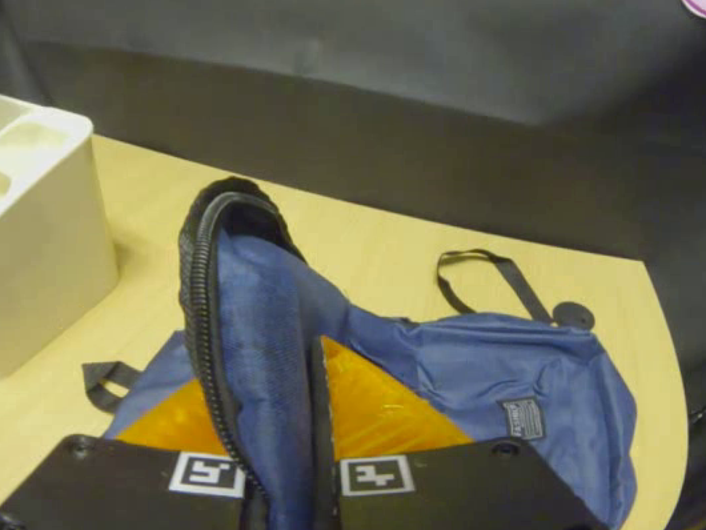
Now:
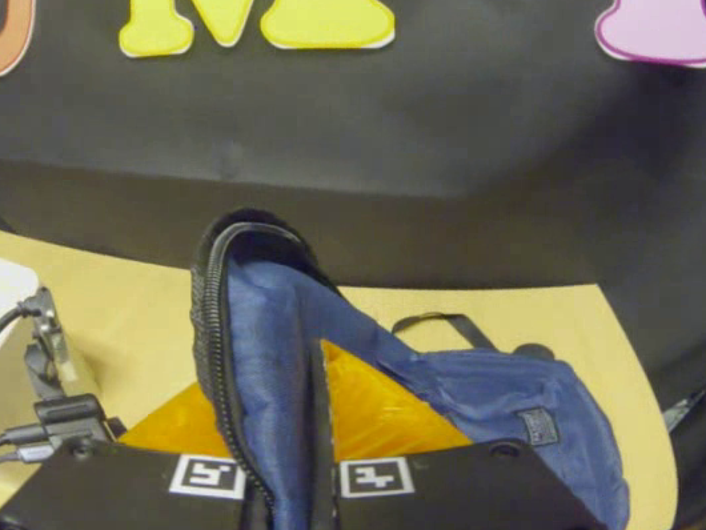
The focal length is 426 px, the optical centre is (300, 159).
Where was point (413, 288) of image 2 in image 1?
[464, 220]
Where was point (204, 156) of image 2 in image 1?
[281, 55]
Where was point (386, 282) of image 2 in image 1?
[438, 209]
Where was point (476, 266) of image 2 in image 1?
[530, 210]
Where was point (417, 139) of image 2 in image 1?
[496, 61]
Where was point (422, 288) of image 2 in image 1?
[474, 222]
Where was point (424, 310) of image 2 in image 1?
[472, 247]
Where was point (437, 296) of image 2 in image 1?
[487, 234]
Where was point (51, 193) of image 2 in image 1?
[115, 85]
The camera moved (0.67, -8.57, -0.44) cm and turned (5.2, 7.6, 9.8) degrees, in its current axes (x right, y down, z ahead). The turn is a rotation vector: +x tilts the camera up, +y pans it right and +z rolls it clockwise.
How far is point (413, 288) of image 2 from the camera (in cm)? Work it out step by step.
Same point in image 1: (464, 220)
Lens distortion: too large to triangulate
Estimated depth ~ 55.5 cm
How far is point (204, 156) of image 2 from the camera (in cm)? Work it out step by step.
Same point in image 1: (281, 55)
Lens distortion: too large to triangulate
Estimated depth ~ 53.4 cm
